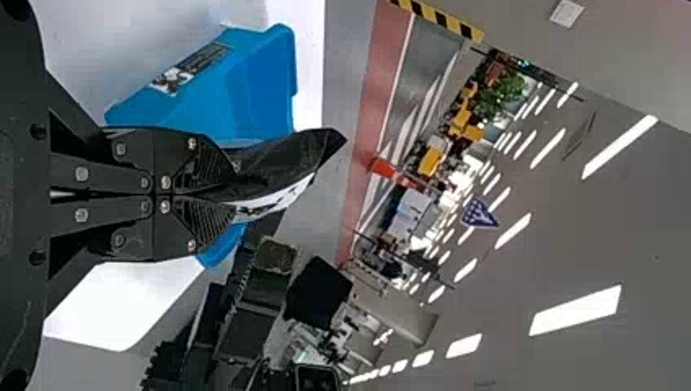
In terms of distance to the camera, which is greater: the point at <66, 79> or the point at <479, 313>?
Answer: point at <479, 313>
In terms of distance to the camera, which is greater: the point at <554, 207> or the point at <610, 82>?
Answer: point at <554, 207>
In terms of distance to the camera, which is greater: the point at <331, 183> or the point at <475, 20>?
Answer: point at <331, 183>
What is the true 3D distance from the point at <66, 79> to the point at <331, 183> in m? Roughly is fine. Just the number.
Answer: 3.6
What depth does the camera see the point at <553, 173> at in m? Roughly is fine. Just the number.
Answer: 5.6
